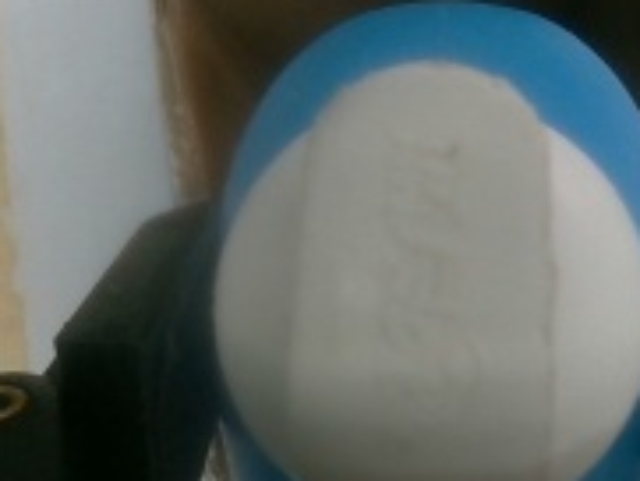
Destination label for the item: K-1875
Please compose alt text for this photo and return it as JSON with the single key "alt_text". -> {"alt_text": "Blurry close-up of a rounded blue and white object beside a dark, angular object."}
What's the z-distance of the surface at [132, 390] from the camera? [cm] Answer in JSON. -> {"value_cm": 7.3}
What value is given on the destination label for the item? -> The destination label gives the value K-1875.
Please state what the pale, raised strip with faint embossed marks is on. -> The pale, raised strip is on a round white surface.
Estimate the camera's range to the blue bottle near [440, 323]. [cm] Answer in JSON. -> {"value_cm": 7.0}
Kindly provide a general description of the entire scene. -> The photo is a blurry close-up of a rounded blue and white object with a raised, pale strip across its white face. A dark, angular object stands at the lower left, and a pale surface and a brown area are visible behind.
